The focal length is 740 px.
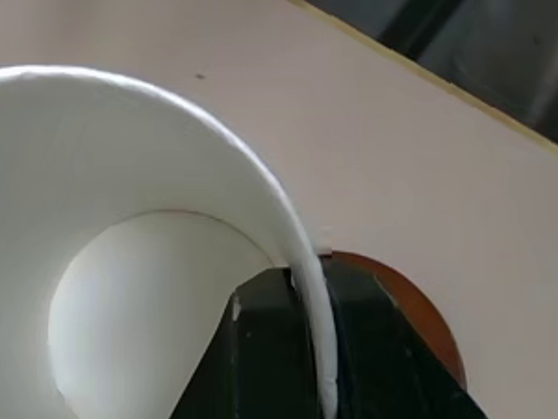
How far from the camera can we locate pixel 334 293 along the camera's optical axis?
77 mm

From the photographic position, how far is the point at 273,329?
7.3 cm

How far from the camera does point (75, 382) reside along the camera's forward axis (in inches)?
5.39

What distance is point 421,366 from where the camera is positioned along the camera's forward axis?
0.228 feet

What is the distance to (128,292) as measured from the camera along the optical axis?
0.449 feet

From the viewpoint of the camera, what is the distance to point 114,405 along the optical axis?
0.137 meters

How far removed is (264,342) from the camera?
0.071 m

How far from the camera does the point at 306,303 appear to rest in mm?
76

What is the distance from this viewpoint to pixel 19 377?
12.8cm

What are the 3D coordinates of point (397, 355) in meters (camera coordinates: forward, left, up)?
(0.070, -0.011, -0.014)
